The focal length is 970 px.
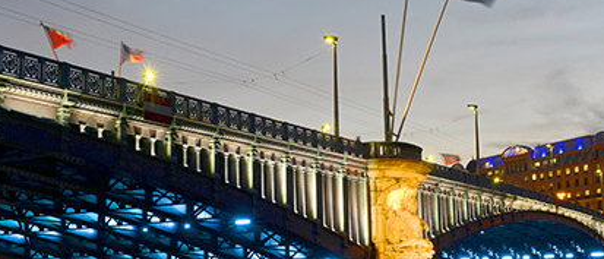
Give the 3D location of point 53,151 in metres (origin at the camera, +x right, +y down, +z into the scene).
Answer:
(-9.33, 0.82, 36.32)

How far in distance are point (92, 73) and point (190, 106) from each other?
19.9 feet

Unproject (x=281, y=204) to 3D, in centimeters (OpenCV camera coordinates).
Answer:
(-104, 378, 4911)

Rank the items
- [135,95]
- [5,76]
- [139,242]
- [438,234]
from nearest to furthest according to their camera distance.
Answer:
1. [5,76]
2. [135,95]
3. [139,242]
4. [438,234]

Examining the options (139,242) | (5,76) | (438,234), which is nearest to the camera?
(5,76)

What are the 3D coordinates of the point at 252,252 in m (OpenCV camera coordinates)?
(-2.85, 7.04, 55.46)

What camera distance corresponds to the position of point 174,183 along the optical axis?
4166cm

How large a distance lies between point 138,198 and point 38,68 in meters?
10.5

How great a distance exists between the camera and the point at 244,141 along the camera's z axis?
4695cm

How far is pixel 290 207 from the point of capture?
4989 cm

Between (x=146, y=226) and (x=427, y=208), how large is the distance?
78.4ft

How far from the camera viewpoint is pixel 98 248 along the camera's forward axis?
188 feet

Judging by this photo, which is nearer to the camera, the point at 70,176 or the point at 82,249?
the point at 70,176

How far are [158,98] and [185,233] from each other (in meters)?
11.4

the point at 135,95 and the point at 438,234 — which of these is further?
the point at 438,234

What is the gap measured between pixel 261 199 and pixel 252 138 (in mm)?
3031

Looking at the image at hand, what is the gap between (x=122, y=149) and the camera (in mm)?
39307

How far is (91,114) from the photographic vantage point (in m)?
38.8

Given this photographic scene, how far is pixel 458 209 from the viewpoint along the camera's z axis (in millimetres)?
71923

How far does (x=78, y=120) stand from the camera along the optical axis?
3832 cm

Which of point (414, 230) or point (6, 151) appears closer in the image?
point (6, 151)

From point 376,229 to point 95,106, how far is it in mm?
20842

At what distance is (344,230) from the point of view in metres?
52.9
